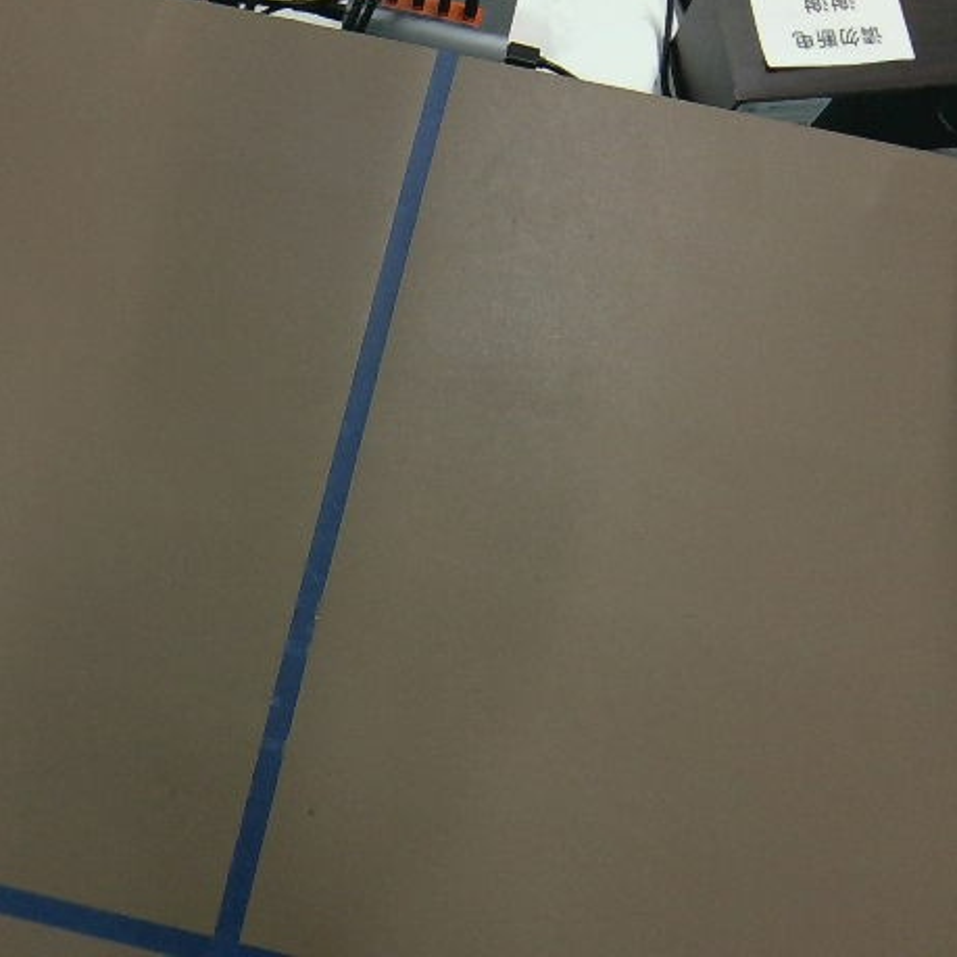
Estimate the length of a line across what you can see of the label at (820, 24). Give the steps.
True size: about 7.9 cm
Edges: (758, 29), (903, 18)
Size in pixels = sqrt((903 - 758)^2 + (29 - 18)^2) = 145 px
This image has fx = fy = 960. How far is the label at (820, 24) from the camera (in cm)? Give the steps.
Depth = focal length * true size / size in pixels = 960 * 7.9 / 145 = 52.3 cm
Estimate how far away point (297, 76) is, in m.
0.45
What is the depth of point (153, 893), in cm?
36.9
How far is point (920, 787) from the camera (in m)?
0.38
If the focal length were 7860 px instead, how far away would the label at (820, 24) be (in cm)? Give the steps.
Depth = focal length * true size / size in pixels = 7860 * 7.9 / 145 = 428.2 cm
